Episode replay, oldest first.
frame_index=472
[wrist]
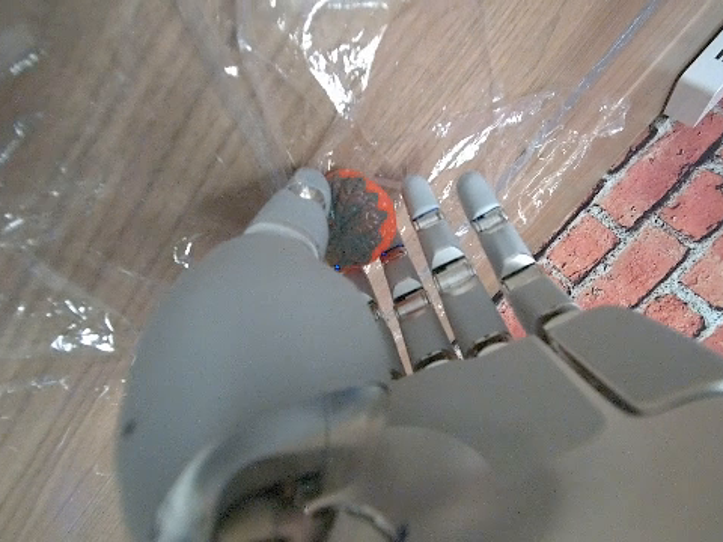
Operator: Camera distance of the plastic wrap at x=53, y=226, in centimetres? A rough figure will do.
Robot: I'd estimate 11 cm.
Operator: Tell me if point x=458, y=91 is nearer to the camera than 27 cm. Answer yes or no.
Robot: Yes.
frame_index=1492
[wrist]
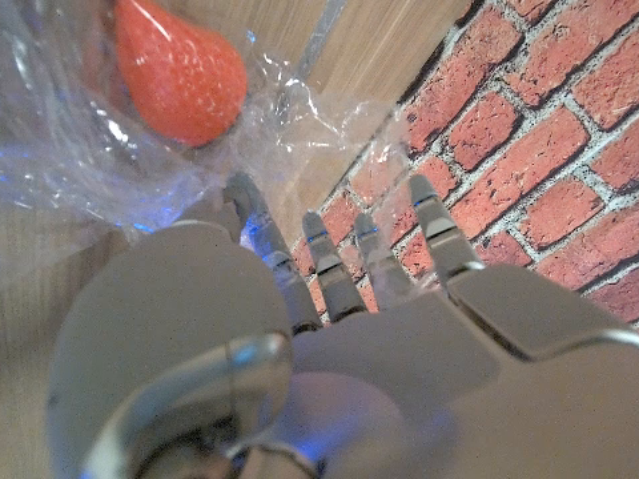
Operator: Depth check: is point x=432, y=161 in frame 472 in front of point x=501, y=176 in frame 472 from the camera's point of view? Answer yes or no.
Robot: Yes.
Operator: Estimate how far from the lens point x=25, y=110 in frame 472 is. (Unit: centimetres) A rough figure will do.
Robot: The camera is 9 cm from point x=25, y=110 in frame 472.
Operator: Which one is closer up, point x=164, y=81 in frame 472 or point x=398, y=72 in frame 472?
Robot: Point x=164, y=81 in frame 472 is the nearer one.
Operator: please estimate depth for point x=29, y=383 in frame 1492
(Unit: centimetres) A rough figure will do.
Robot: 22 cm.
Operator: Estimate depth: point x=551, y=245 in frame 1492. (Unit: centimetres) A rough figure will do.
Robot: Close to 39 cm.
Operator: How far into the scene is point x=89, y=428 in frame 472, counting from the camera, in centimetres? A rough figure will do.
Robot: Somewhere near 17 cm.
